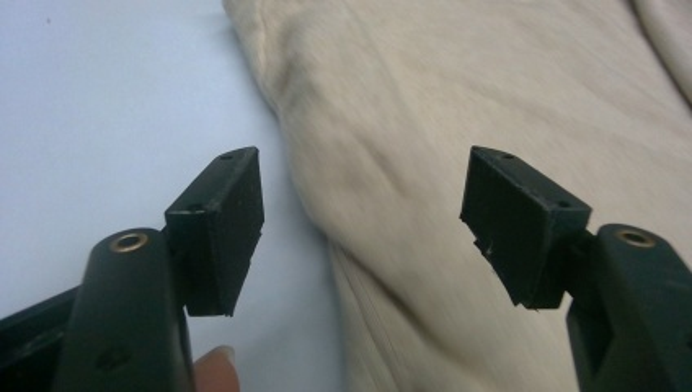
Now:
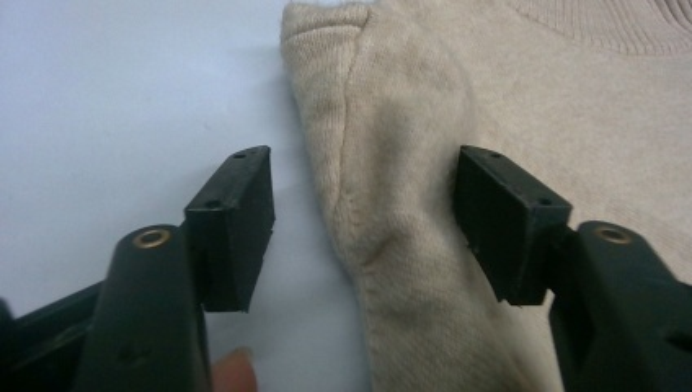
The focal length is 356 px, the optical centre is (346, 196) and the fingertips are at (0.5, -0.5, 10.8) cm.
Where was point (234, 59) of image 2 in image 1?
[191, 26]
